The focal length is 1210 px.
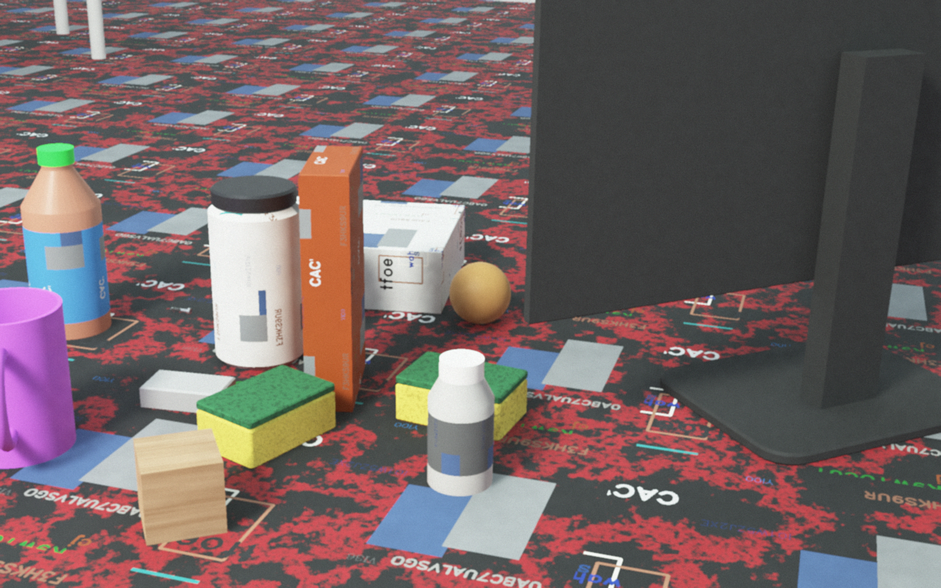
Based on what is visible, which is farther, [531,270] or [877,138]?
[877,138]

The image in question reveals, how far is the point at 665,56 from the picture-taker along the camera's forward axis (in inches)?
31.62

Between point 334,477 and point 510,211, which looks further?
point 510,211

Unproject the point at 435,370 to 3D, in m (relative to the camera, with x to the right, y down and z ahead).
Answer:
(-0.027, 0.058, 0.926)

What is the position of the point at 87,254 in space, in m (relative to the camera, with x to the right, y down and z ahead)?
(-0.332, -0.034, 1.050)

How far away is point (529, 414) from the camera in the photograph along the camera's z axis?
94.0 centimetres

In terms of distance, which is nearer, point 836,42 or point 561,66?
point 561,66

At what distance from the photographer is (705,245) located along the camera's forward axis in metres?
0.868

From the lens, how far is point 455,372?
79.6 cm

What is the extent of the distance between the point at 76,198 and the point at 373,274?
0.893 ft

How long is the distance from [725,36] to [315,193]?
30.8 centimetres

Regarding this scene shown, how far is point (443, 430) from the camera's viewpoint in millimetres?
805

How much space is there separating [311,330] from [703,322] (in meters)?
0.403

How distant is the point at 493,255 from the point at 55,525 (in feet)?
2.094

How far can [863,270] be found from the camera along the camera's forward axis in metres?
0.907

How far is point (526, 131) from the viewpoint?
189.3 cm

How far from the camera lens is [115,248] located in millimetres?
1307
